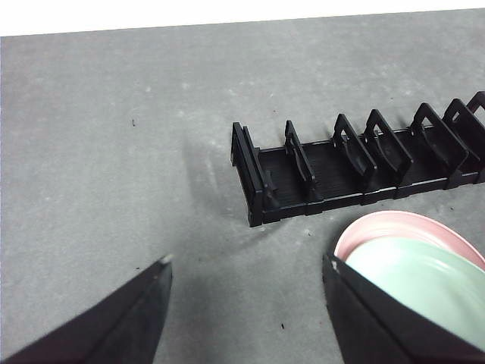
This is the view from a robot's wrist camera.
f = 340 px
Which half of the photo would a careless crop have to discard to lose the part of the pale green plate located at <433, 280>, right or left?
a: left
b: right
b
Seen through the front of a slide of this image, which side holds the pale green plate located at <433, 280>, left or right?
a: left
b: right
b
